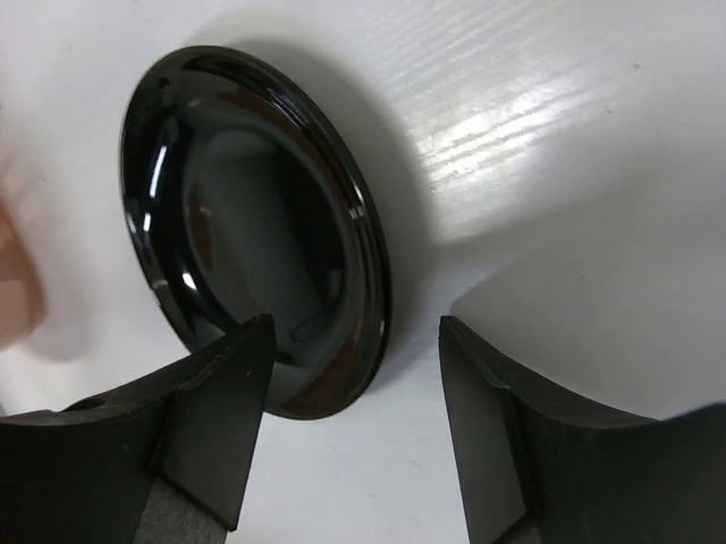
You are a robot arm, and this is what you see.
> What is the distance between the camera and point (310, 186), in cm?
14.9
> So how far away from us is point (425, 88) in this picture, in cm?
12.5
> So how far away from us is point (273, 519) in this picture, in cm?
27.3
